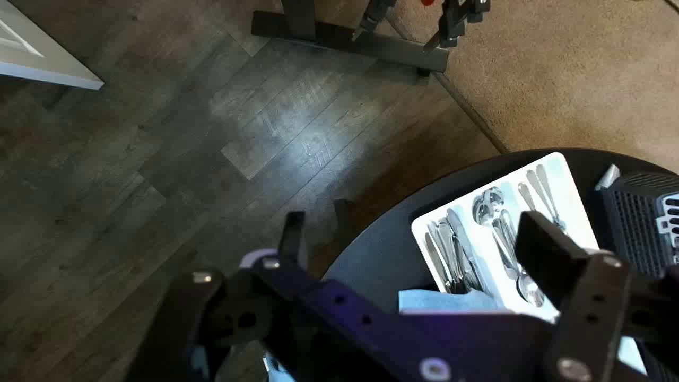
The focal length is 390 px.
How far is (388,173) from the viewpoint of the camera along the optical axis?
4.113ft

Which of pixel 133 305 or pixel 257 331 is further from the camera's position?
pixel 133 305

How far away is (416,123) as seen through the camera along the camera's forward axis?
1231mm

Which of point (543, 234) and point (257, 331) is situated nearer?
point (257, 331)

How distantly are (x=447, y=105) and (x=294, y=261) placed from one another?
119.2 centimetres

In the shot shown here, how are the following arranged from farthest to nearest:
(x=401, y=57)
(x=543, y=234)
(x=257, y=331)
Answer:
1. (x=401, y=57)
2. (x=543, y=234)
3. (x=257, y=331)

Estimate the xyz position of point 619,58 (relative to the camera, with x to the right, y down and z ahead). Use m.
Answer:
(0.856, -0.412, 1.200)

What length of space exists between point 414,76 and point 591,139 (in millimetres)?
598

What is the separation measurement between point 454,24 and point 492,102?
1.312 ft

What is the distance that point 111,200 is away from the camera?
1230mm

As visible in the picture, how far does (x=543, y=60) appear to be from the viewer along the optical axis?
46.83 inches

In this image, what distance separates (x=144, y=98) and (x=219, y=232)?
1.541ft

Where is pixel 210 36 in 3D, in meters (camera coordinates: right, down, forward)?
(-0.393, -0.465, 1.164)

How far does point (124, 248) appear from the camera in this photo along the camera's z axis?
1.260 metres

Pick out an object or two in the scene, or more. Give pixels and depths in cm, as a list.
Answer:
- desk (366, 260): 64.3 cm
- floor (132, 239): 125.6 cm
- cutlery tray (568, 191): 57.7 cm

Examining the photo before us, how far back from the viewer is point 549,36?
1180mm

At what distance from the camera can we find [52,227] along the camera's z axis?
123.5 cm

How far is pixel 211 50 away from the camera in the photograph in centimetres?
117.1
